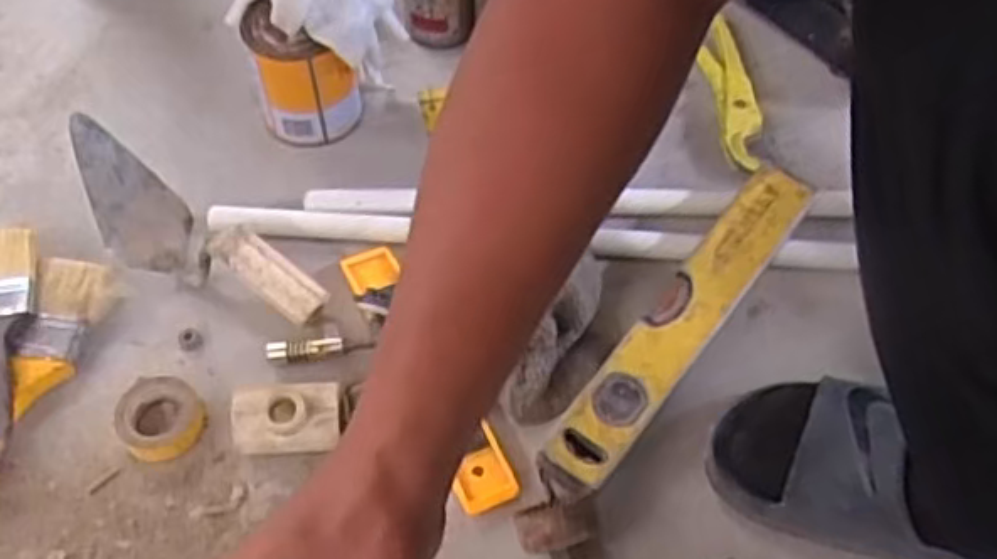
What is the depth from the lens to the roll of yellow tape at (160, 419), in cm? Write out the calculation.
Edges: (113, 417), (206, 417)
Actual size parallel to the image plane ≈ 6.3 cm
Size in pixels = 206 − 113 = 93 px
Focal length ≈ 980 px
Depth = focal length × actual size ÷ size in pixels = 980 × 6.3 ÷ 93 = 66.4 cm
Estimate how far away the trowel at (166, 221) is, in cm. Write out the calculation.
Edges: (68, 132), (321, 310)
Actual size parallel to the image plane ≈ 22.8 cm
Size in pixels = √((321 − 68)² + (310 − 132)²) = 309 px
Depth = focal length × actual size ÷ size in pixels = 980 × 22.8 ÷ 309 = 72.3 cm
